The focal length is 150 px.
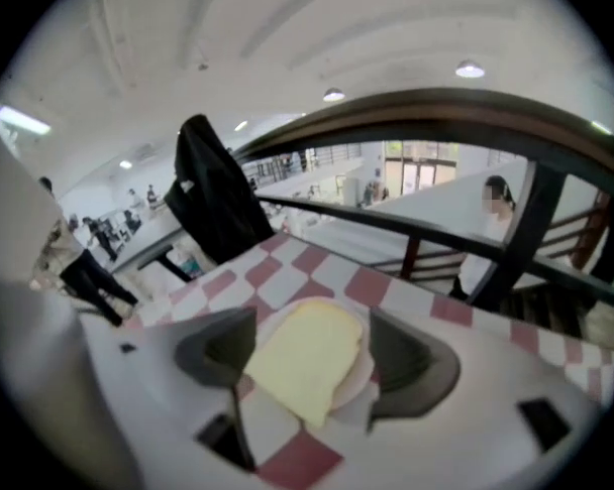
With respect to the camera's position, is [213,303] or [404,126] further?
[213,303]

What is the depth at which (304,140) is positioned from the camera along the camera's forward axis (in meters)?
0.30

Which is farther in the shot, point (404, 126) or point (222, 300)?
point (222, 300)

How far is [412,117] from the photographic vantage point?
14.0 centimetres

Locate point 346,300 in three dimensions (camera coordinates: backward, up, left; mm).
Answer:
(-228, -88, -62)

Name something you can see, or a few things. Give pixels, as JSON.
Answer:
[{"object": "plate", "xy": [359, 378]}, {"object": "bread slice", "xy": [307, 359]}]

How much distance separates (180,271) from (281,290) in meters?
0.82

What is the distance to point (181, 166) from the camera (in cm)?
30.1

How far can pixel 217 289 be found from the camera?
0.987ft

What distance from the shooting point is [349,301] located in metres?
0.23

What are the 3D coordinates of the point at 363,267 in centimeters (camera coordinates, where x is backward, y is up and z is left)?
(-28.1, -4.4, -10.7)

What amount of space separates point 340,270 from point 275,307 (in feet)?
0.45

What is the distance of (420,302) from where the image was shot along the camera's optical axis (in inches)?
7.46

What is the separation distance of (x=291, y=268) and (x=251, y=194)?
33.3 cm

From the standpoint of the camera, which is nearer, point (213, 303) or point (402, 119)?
point (402, 119)

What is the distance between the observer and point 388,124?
17.1 cm

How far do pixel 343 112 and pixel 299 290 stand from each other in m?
0.32

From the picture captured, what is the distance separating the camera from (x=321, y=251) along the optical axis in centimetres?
34.7
